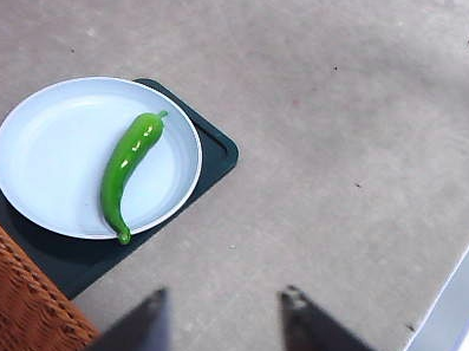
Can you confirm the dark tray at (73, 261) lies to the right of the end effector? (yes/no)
no
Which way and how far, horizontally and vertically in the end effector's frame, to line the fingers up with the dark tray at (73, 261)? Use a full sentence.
The sideways and vertical offset from the gripper's axis to the dark tray at (73, 261) is 0.138 metres left and 0.154 metres down.
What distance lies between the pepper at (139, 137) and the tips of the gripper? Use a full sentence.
The pepper at (139, 137) lies roughly 0.432 metres from the fingertips.
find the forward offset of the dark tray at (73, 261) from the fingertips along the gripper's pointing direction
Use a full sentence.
The axial distance from the jaws to the dark tray at (73, 261) is 0.321 metres.
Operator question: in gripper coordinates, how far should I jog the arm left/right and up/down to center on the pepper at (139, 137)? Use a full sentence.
To line the gripper up with the pepper at (139, 137) in its own frame, it should move 0.088 metres left and 0.063 metres down.
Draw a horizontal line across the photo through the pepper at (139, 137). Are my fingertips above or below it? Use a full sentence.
The fingertips appear below the pepper at (139, 137) in the photo.
